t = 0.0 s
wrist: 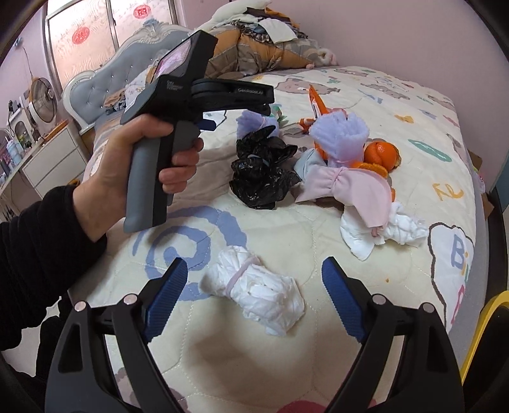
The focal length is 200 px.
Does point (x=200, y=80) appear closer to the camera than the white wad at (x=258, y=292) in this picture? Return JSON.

{"estimate": false}

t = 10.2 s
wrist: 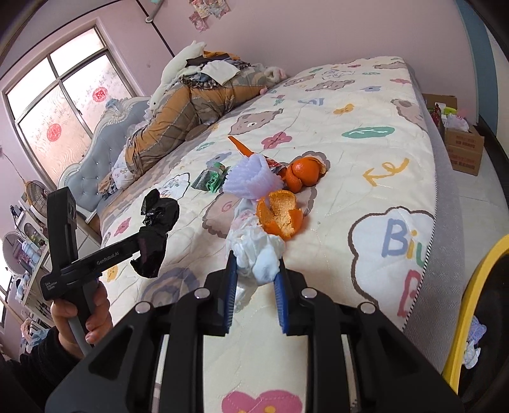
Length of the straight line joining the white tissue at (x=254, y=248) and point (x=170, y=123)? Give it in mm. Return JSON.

{"estimate_mm": 1267}

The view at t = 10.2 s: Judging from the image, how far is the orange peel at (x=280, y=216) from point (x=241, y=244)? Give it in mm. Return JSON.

{"estimate_mm": 132}

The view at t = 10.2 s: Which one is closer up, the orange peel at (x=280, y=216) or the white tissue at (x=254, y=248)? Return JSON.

{"estimate": "white tissue"}

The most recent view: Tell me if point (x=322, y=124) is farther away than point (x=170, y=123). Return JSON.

{"estimate": false}

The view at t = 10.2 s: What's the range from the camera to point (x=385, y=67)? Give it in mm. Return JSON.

{"estimate_mm": 643}

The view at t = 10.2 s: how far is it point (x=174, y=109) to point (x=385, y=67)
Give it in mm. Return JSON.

{"estimate_mm": 1281}

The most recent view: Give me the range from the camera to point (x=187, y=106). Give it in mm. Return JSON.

{"estimate_mm": 1122}

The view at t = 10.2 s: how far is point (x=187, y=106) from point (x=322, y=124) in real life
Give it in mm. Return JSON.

{"estimate_mm": 1042}

